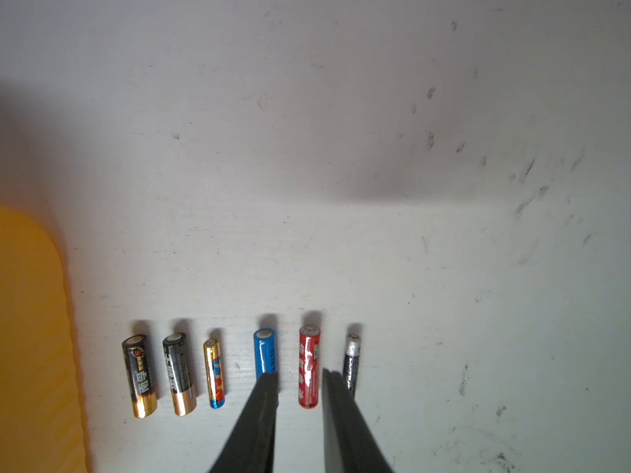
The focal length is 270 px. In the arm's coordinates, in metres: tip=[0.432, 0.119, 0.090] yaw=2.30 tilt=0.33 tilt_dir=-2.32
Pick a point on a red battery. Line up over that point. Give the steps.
Red battery: pixel (308, 352)
Going straight down, the gripper lands at: (300, 303)
Error right in the image ≈ 0.006 m
Error up in the image ≈ -0.024 m
Image right, in the arm's axes = (cos(yaw), sin(yaw)) = (cos(2.30), sin(2.30)) = (-0.666, 0.746)
Image up, in the arm's axes = (-sin(yaw), cos(yaw)) = (-0.746, -0.666)
Move = error right × image right + error up × image up = 0.006 × (-0.666, 0.746) + (-0.024) × (-0.746, -0.666) = (0.014, 0.020) m
Goal = tip + move = (0.432, 0.119) + (0.014, 0.020) = (0.446, 0.139) m
Distance to move = √(0.014² + 0.020²) = 0.024 m
Lined up before moving (within 0.02 m)? 0.024 ≥ 0.02, so no
